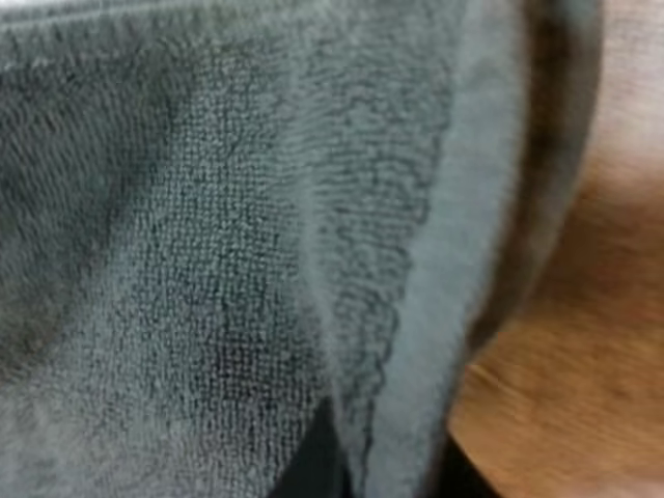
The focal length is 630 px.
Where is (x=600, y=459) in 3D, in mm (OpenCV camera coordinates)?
(64, 50, 157)

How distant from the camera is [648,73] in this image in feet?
0.445

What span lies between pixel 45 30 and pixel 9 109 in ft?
0.068

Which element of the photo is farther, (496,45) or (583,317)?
(583,317)

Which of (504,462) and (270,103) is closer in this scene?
(270,103)

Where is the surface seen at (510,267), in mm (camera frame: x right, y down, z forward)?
(34, 2, 127)

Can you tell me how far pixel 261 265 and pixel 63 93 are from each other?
0.061 m

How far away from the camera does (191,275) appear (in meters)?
0.149

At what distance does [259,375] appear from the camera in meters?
0.150

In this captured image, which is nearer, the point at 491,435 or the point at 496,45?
the point at 496,45

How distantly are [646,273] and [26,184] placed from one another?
0.485 feet

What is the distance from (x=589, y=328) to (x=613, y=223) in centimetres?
2.6

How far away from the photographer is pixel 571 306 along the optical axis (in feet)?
0.488

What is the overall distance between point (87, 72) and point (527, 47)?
0.096 meters

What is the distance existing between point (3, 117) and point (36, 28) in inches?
0.89

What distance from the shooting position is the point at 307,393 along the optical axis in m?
0.146

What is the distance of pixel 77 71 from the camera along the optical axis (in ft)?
0.478

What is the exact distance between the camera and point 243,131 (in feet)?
0.464

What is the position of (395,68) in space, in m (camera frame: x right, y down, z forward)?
(0.011, -0.037, 0.124)

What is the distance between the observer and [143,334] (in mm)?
156

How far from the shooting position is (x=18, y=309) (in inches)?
6.49
